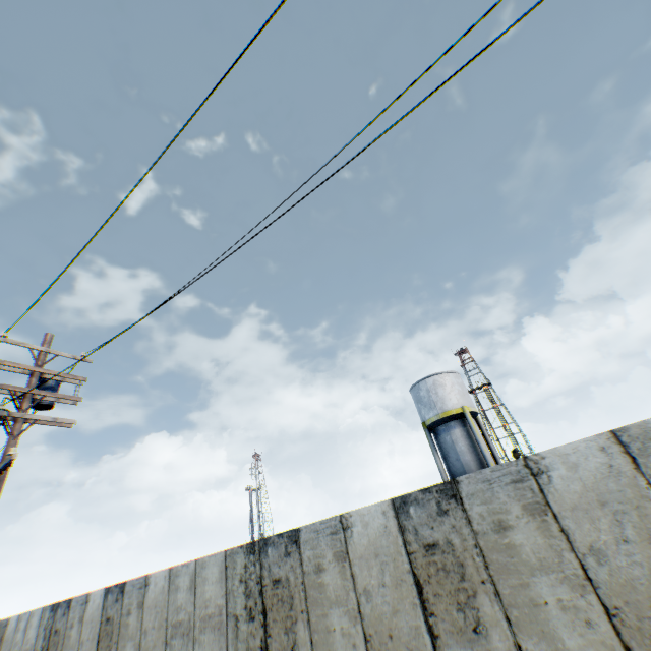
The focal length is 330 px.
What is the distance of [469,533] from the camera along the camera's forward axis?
5250 mm

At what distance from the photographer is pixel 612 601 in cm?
409

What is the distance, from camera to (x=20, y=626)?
13.3 metres

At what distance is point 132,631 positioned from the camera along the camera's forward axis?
9.20 m

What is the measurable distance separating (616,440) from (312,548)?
5.76m

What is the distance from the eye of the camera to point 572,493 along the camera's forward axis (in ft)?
15.4

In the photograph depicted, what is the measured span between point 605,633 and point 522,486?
67.4 inches

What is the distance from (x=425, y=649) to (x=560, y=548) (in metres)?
2.63

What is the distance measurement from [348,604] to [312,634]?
1002 millimetres

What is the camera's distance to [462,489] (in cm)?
553

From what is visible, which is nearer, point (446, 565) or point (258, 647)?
point (446, 565)

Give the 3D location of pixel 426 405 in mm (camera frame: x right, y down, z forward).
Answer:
(7506, 5922, 24141)

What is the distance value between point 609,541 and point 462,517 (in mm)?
1873

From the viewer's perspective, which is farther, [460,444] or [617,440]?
[460,444]

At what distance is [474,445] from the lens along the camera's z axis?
72.2 ft

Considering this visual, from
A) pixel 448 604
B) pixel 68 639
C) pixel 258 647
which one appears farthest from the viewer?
pixel 68 639

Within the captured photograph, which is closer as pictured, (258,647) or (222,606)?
(258,647)

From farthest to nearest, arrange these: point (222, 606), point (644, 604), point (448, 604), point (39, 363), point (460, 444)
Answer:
point (460, 444), point (39, 363), point (222, 606), point (448, 604), point (644, 604)

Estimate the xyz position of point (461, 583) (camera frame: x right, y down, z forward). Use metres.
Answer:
(2.12, 4.03, 5.08)

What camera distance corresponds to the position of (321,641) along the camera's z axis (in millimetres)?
6023

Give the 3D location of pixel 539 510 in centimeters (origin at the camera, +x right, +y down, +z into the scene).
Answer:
(318, 274, 483)

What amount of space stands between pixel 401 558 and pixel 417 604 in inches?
25.0

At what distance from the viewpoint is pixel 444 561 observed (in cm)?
532
